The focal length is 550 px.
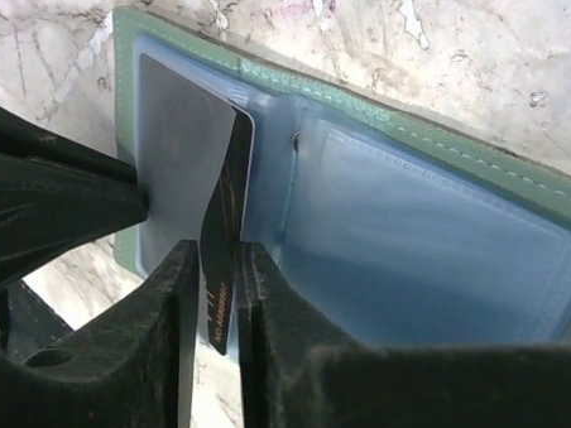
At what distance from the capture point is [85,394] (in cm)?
4.3

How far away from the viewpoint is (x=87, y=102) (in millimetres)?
207

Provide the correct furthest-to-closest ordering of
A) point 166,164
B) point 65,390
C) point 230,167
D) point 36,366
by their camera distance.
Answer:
point 166,164
point 230,167
point 36,366
point 65,390

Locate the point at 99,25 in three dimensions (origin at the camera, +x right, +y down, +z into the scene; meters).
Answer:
(-0.066, -0.067, 0.186)

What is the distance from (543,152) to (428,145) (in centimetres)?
2.3

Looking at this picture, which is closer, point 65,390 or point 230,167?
point 65,390

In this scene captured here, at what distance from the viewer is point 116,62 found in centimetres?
18.2

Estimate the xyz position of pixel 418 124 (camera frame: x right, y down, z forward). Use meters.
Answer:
(0.029, -0.020, 0.121)

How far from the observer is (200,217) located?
0.17 meters

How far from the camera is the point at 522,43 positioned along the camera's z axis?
0.10m

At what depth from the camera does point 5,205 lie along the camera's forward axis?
156 millimetres

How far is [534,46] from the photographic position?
0.10 m

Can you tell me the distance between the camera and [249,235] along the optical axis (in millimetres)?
160

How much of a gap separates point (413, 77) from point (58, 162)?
11.2 centimetres

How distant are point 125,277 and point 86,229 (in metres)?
0.06

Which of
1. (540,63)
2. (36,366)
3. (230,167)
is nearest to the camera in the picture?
(36,366)

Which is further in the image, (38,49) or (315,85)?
(38,49)

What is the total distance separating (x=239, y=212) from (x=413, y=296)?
0.176ft

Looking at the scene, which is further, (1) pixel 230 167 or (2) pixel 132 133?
(2) pixel 132 133

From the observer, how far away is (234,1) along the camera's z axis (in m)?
0.14

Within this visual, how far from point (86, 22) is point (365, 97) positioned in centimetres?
11.8

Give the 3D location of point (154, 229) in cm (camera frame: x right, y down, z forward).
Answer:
(-4.6, 0.5, 19.0)
